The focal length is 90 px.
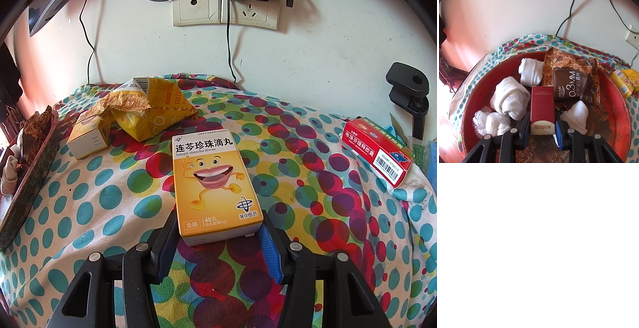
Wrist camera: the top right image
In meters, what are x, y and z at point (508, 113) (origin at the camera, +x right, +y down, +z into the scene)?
(-0.045, 0.046, 0.117)

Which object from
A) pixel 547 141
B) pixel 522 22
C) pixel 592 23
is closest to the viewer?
pixel 547 141

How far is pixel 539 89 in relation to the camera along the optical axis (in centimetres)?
11.2

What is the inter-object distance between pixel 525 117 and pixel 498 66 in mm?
135

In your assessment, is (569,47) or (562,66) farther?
(569,47)

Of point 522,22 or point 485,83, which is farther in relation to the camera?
point 522,22

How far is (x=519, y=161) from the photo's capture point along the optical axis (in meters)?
0.10

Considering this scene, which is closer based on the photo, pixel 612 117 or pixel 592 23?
pixel 612 117

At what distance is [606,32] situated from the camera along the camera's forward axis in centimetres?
24.0

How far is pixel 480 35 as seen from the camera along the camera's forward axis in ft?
1.49

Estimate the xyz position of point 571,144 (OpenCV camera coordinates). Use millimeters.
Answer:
(26, 51, 56)

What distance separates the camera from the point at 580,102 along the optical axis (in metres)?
0.11

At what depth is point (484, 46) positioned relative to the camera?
0.52m

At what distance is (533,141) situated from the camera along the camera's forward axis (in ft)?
0.40

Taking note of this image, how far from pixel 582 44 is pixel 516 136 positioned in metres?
0.40

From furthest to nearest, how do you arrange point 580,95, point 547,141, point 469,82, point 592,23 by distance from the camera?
point 469,82, point 592,23, point 580,95, point 547,141

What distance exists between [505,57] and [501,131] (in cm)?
31.7

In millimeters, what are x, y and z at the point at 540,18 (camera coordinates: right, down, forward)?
(5, -266, 308)

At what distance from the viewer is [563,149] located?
5.7cm

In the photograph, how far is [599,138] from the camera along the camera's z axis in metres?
0.05

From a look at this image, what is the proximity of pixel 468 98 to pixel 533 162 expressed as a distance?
6.31 inches

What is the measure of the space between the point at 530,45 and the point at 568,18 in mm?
188

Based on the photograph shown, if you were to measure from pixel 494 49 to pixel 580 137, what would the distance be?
629 millimetres
